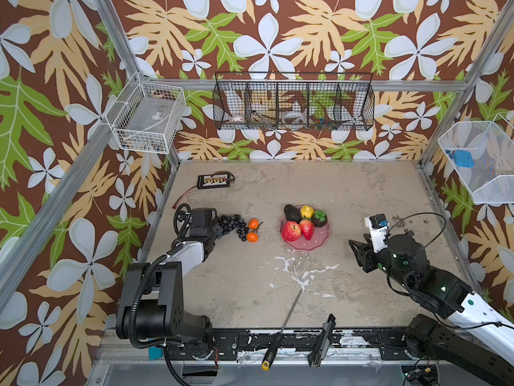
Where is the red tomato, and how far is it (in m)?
(290, 230), 0.907 m
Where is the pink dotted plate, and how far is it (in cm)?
(321, 235), 97.0 cm
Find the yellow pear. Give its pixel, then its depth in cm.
(307, 211), 98.6 cm
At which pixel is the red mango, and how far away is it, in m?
(307, 227), 0.935 m
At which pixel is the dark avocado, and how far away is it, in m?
(291, 213), 0.974 m
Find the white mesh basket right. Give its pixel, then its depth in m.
(496, 165), 0.831 m
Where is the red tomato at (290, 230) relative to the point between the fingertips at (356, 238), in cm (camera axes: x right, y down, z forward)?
-18.9, 0.3, 15.5
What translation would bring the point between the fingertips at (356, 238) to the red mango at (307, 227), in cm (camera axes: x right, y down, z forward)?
-12.7, -0.3, 18.4
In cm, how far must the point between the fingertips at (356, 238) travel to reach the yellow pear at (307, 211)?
27.0
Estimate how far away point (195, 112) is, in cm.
105.3
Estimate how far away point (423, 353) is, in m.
0.68
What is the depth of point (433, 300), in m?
0.51
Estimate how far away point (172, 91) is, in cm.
93.3
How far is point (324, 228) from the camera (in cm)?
97.6
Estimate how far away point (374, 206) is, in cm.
108.1
